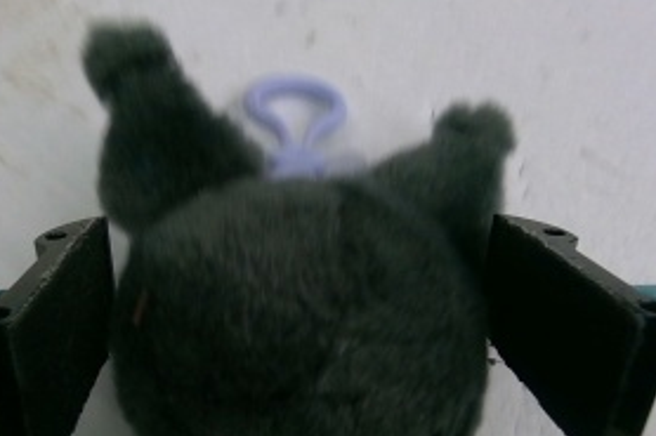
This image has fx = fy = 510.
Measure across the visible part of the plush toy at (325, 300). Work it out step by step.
Actual size ≈ 5.7 cm
Edges: (121, 277), (484, 318)
Size in the image = sqrt((484 - 121)^2 + (318 - 277)^2) = 365 px
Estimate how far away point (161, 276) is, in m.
0.072
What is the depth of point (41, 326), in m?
0.072
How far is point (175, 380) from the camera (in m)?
0.073
